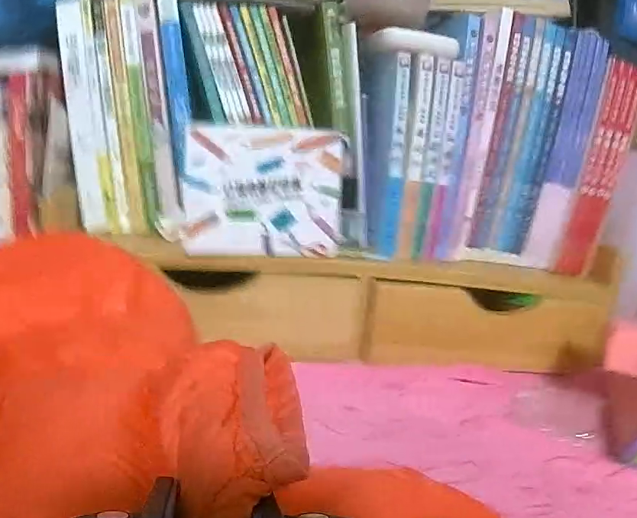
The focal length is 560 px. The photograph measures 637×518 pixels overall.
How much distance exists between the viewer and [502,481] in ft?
1.069

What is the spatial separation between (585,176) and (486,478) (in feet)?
0.989

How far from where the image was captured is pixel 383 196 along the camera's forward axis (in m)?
0.457

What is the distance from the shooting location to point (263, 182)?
41.1 centimetres

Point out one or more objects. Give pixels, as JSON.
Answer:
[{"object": "ribbed cuff", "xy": [263, 419]}]

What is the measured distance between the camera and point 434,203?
17.99 inches

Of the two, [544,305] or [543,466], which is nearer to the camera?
[543,466]

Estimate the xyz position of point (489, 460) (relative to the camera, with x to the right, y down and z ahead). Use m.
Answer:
(0.115, 0.125, 0.347)

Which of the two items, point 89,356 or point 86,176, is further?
point 86,176

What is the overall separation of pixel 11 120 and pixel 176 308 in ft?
0.642

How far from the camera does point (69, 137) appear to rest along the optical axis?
1.450 feet

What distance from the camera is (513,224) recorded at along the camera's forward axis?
0.496m

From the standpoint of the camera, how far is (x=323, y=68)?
466 millimetres

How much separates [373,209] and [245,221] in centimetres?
10.8

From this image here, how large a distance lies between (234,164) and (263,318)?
4.61 inches

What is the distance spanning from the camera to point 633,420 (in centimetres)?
35.6

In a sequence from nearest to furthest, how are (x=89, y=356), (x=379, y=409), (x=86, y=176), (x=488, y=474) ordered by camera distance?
(x=89, y=356) → (x=488, y=474) → (x=379, y=409) → (x=86, y=176)

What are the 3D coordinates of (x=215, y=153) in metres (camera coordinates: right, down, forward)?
(-0.070, -0.076, 0.399)
